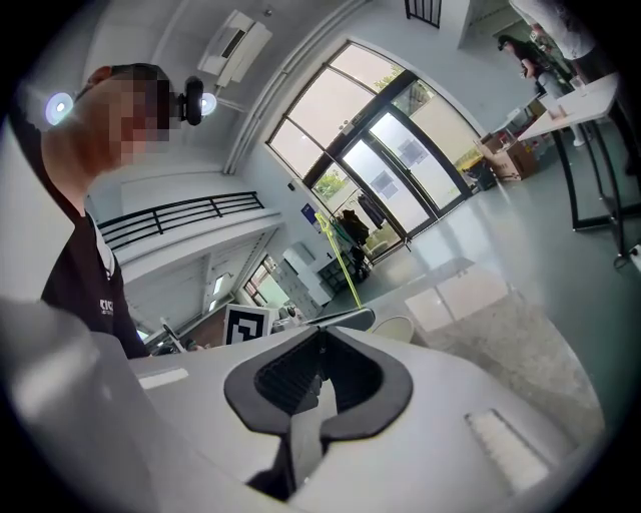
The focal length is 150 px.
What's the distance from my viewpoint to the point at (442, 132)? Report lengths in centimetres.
191.8 centimetres
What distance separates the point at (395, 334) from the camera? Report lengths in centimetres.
19.3 centimetres
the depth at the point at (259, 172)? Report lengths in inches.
143.8 inches
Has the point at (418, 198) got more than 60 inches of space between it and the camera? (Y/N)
Y
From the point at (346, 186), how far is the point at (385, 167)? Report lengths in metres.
0.920 metres
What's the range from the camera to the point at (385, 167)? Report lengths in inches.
105.9 inches
